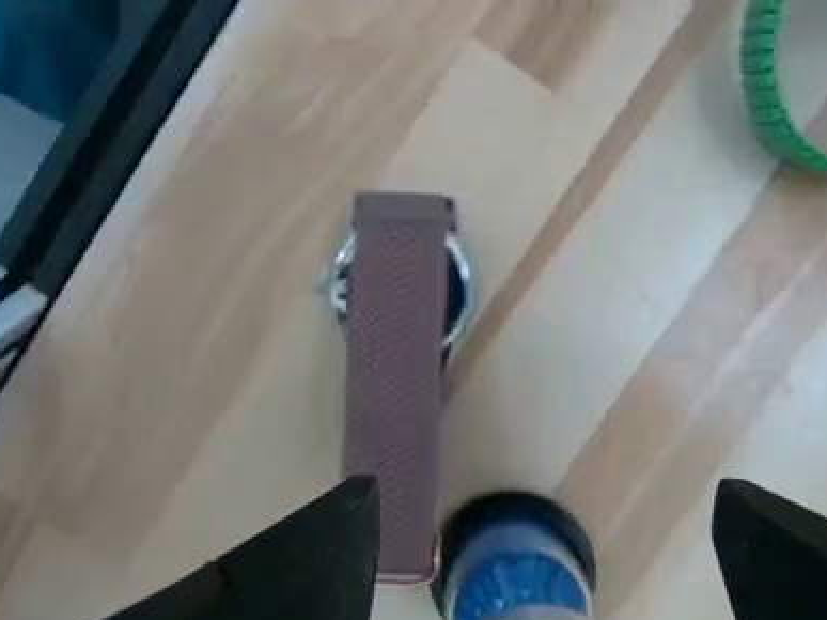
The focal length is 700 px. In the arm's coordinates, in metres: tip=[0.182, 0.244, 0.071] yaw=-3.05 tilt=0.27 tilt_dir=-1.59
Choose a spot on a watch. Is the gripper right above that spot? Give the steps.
Watch: at (398, 366)
Spot straight below the gripper: (512, 426)
Offset right in the picture ~ -0.029 m
Offset up in the picture ~ 0.018 m
Picture right, in the arm's axes = (cos(yaw), sin(yaw)) = (cos(-3.05), sin(-3.05)) = (-0.996, -0.091)
Picture up, in the arm's axes = (-sin(yaw), cos(yaw)) = (0.091, -0.996)
Move = offset right * picture right + offset up * picture up = -0.029 * (-0.996, -0.091) + 0.018 * (0.091, -0.996) = (0.031, -0.015) m
Target = tip + move = (0.182, 0.244) + (0.031, -0.015) = (0.213, 0.229) m
Length of the move = sqrt(0.031**2 + (-0.015)**2) = 0.034 m
Lined up (within 0.02 m)? 0.034 >= 0.02, so no
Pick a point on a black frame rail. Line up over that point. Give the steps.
Black frame rail: at (77, 214)
Spot straight below the gripper: (512, 426)
Offset right in the picture ~ -0.116 m
Offset up in the picture ~ 0.057 m
Picture right, in the arm's axes = (cos(yaw), sin(yaw)) = (cos(-3.05), sin(-3.05)) = (-0.996, -0.091)
Picture up, in the arm's axes = (-sin(yaw), cos(yaw)) = (0.091, -0.996)
Move = offset right * picture right + offset up * picture up = -0.116 * (-0.996, -0.091) + 0.057 * (0.091, -0.996) = (0.121, -0.046) m
Target = tip + move = (0.182, 0.244) + (0.121, -0.046) = (0.303, 0.198) m
Length of the move = sqrt(0.121**2 + (-0.046)**2) = 0.129 m
Lined up already (within 0.02 m)? 0.129 >= 0.02, so no
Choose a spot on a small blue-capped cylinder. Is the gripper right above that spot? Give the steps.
Small blue-capped cylinder: at (516, 576)
Spot straight below the gripper: (512, 426)
Offset right in the picture ~ -0.002 m
Offset up in the picture ~ -0.027 m
Picture right, in the arm's axes = (cos(yaw), sin(yaw)) = (cos(-3.05), sin(-3.05)) = (-0.996, -0.091)
Picture up, in the arm's axes = (-sin(yaw), cos(yaw)) = (0.091, -0.996)
Move = offset right * picture right + offset up * picture up = -0.002 * (-0.996, -0.091) + (-0.027) * (0.091, -0.996) = (0.000, 0.027) m
Target = tip + move = (0.182, 0.244) + (0.000, 0.027) = (0.182, 0.271) m
Length of the move = sqrt(0.000**2 + 0.027**2) = 0.027 m
Lined up (within 0.02 m)? 0.027 >= 0.02, so no
